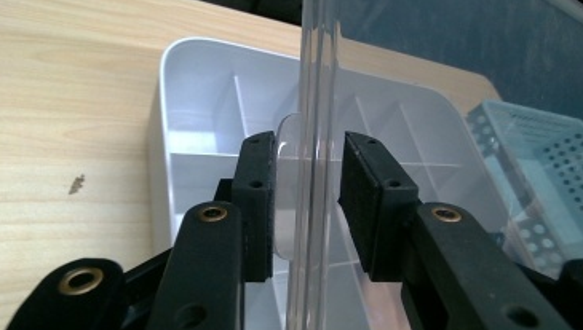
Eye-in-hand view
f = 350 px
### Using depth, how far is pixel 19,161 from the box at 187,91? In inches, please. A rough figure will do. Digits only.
5

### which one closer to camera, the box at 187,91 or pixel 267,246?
pixel 267,246

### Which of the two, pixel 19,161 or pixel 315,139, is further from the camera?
pixel 19,161

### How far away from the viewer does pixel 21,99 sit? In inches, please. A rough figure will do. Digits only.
9

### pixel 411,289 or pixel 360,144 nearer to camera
pixel 411,289

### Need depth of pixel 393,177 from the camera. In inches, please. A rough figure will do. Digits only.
3

